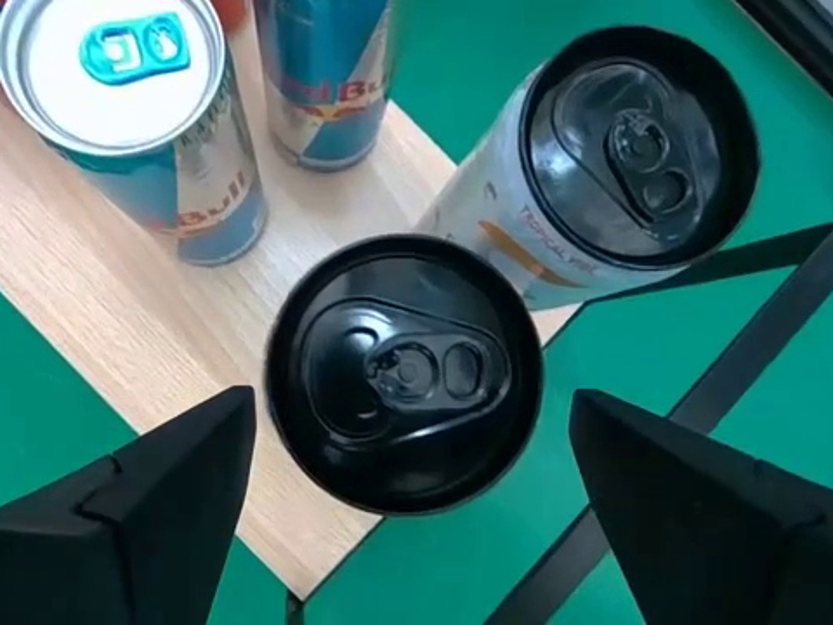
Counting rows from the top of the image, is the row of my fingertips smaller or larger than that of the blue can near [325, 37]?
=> The row number is larger for the fingertips.
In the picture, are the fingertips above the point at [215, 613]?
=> Yes.
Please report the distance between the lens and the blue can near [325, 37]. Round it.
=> Around 16 cm.
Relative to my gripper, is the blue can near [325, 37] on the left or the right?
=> Left, as far as I can tell.
